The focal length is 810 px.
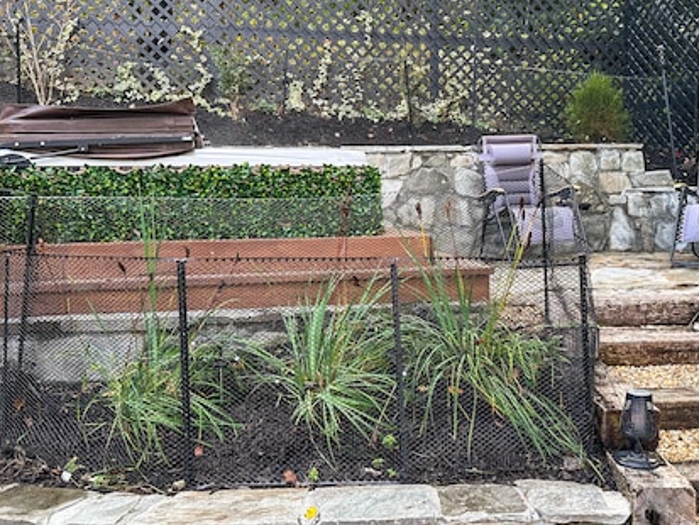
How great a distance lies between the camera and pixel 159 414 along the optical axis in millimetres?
2923

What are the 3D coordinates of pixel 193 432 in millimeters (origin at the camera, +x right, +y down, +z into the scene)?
(-551, 607, 2948)

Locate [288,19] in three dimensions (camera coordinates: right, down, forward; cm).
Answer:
(-53, -213, 714)

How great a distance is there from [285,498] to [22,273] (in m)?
1.83

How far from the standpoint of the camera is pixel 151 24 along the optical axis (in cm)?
697

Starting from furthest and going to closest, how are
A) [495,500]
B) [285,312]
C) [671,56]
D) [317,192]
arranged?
[671,56] → [317,192] → [285,312] → [495,500]

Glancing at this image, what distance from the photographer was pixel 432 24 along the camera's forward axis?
721cm

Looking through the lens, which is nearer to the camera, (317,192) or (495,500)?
(495,500)

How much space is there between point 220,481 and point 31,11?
5.49 metres

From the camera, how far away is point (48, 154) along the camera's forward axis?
4613mm

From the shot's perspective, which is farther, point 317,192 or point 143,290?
point 317,192

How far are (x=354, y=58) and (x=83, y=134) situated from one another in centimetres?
310

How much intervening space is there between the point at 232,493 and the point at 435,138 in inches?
184

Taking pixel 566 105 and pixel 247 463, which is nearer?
pixel 247 463

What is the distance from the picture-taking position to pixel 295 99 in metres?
7.14

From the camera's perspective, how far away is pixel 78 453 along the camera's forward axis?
296cm

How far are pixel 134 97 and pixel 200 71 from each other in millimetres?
585

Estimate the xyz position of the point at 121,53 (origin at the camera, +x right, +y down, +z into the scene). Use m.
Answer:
(-1.91, -1.76, 6.99)

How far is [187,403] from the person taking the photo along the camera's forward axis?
2.75m

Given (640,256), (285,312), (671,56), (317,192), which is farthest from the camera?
(671,56)

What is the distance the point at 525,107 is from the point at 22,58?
14.0 feet

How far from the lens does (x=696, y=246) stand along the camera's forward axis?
217 inches

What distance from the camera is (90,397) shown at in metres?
3.27
